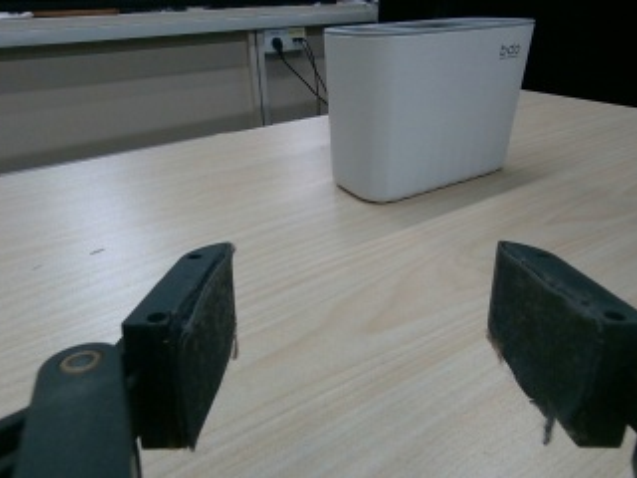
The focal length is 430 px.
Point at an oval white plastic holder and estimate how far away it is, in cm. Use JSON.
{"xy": [423, 74], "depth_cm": 26.8}
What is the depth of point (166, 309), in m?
0.07
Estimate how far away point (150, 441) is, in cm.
7.0
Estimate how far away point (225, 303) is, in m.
0.09
